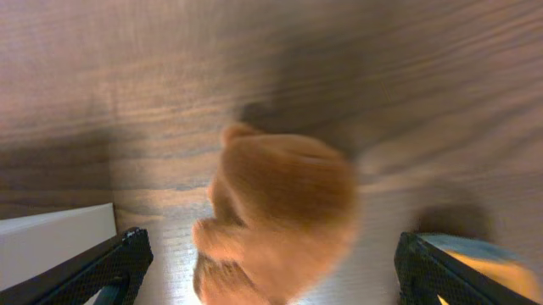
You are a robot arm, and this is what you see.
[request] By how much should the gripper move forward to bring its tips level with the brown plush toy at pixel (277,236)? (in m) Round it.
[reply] 0.03
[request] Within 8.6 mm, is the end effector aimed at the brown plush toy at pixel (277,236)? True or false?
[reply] false
